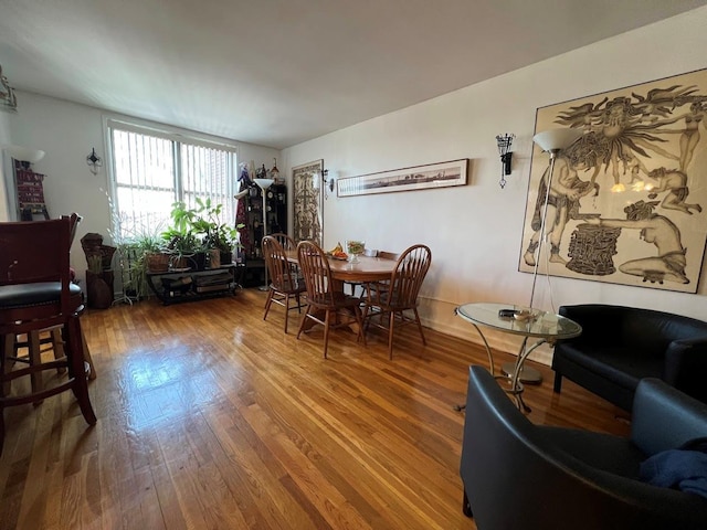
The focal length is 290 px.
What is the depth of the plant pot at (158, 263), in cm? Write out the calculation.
Edges: (144, 260), (169, 260)
Actual span ~ 33.7 cm
Span in the image = 169 - 144 = 25 px
Depth = focal length * actual span / span in the image = 290 * 33.7 / 25 = 390.9 cm
